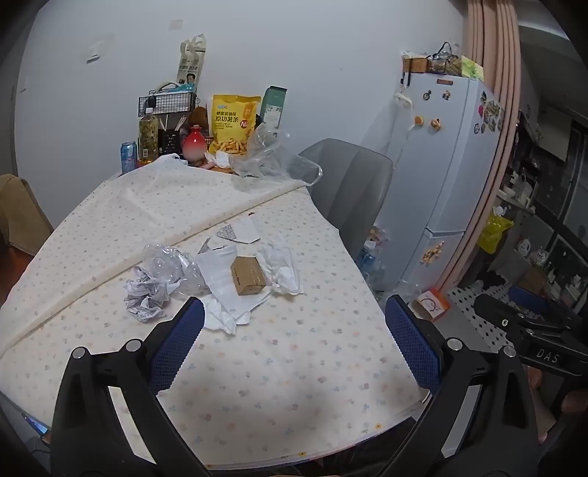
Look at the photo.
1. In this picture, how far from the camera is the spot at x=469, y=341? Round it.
108 centimetres
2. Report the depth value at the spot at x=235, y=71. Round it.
86 centimetres
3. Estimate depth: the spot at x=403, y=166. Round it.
116 centimetres
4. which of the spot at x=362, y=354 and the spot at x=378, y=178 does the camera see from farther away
the spot at x=378, y=178
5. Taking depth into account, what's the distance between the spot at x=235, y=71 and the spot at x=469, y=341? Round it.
216 centimetres
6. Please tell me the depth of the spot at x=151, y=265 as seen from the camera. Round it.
25 centimetres
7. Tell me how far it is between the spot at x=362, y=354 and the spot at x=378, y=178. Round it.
67 centimetres
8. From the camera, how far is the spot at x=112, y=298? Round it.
24 centimetres
